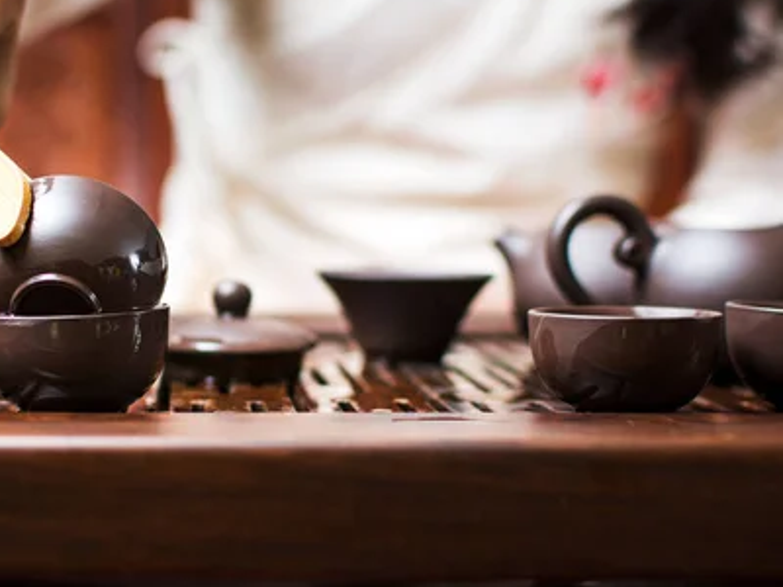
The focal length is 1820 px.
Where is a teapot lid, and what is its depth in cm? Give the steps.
Location: (237, 327)
Edge pixels: (173, 323), (316, 335)
Apparent size = sqrt((316 - 173)^2 + (335 - 323)^2) = 144 px
Physical size: about 5.8 cm
Distance = focal length * physical size / apparent size = 1820 * 5.8 / 144 = 73.3 cm
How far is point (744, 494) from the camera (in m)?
0.547
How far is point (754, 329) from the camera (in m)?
0.623
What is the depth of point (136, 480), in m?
0.546
